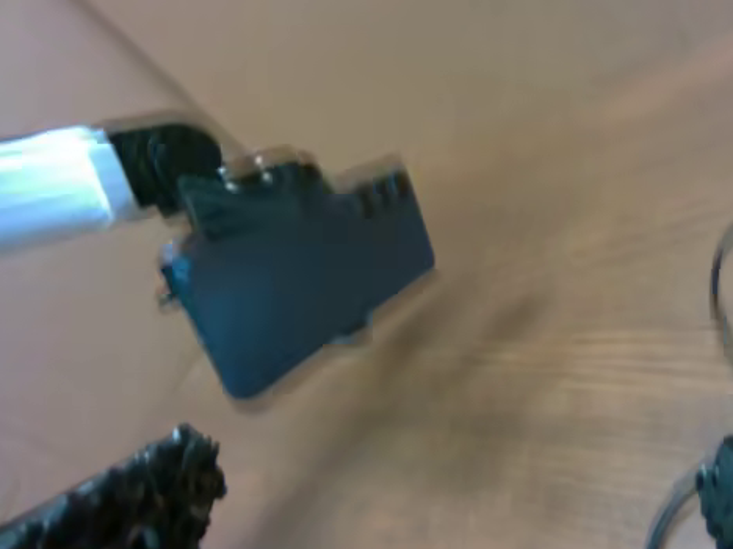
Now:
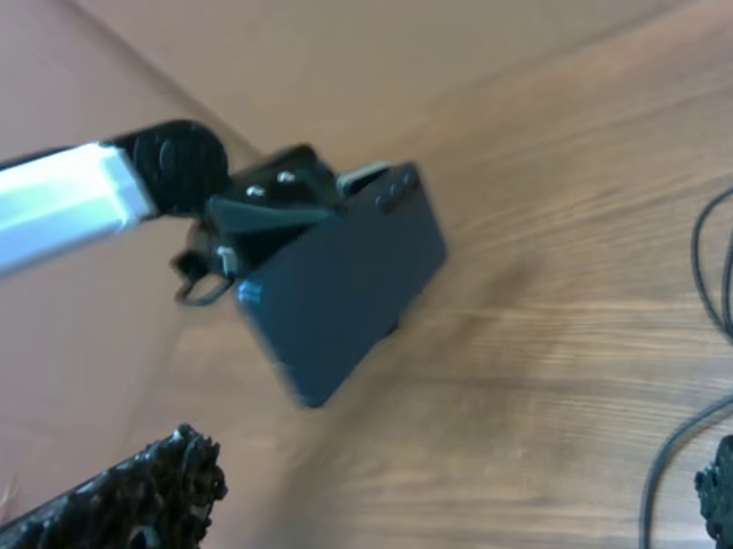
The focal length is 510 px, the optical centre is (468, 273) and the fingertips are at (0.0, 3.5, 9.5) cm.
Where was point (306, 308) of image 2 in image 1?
[252, 292]
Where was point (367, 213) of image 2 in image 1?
[343, 212]
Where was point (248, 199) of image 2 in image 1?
[216, 176]
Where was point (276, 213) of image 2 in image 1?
[241, 194]
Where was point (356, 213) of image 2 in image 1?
[330, 208]
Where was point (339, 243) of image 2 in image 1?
[302, 232]
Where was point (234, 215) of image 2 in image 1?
[197, 189]
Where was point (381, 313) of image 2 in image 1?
[347, 315]
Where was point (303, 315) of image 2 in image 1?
[247, 299]
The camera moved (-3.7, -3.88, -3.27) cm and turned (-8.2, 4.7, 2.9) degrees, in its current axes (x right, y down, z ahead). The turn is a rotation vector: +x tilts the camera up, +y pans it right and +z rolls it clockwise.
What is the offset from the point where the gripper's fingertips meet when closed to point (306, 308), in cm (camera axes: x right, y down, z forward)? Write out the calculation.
In image 1: (252, 292)
Lens distortion: small
With the camera's turn undone = (252, 292) rotated by (8.2, -4.7, -2.9) degrees = (199, 231)
Disparity in x = 199 - 306 = -107 px
Pixels from centre = 199 - 468 = -269 px
Depth = (focal length * move right - pixels from centre * move ahead) / disparity = (510 * (-3.7) - (-269) * (-3.27)) / (-107) = (-1887 - 879.63) / (-107) = -2766.63 / (-107) = 25.9 cm
Right of the camera = (x - centre x) * depth / focal length = (306 - 468) * 25.9 / 510 = -8.2 cm
Down from the camera = (y - centre y) * depth / focal length = (308 - 273) * 25.9 / 510 = 1.8 cm
From the fingertips = (right, down, depth) - fingertips = (-8.2, 1.8, 25.9) - (0.0, 3.5, 9.5) = (-8.2, -1.7, 16.4) cm
Would the fingertips close on that exact spot? no
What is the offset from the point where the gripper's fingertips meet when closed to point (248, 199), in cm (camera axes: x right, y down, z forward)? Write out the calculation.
In image 1: (216, 176)
Lens distortion: small
With the camera's turn undone = (216, 176) rotated by (8.2, -4.7, -2.9) degrees = (144, 106)
Disparity in x = 144 - 248 = -104 px
Pixels from centre = 144 - 468 = -324 px
Depth = (focal length * move right - pixels from centre * move ahead) / disparity = (510 * (-3.7) - (-324) * (-3.27)) / (-104) = (-1887 - 1059.48) / (-104) = -2946.48 / (-104) = 28.3 cm
Right of the camera = (x - centre x) * depth / focal length = (248 - 468) * 28.3 / 510 = -12.2 cm
Down from the camera = (y - centre y) * depth / focal length = (199 - 273) * 28.3 / 510 = -4.1 cm
From the fingertips = (right, down, depth) - fingertips = (-12.2, -4.1, 28.3) - (0.0, 3.5, 9.5) = (-12.2, -7.6, 18.8) cm
Would the fingertips close on that exact spot? no
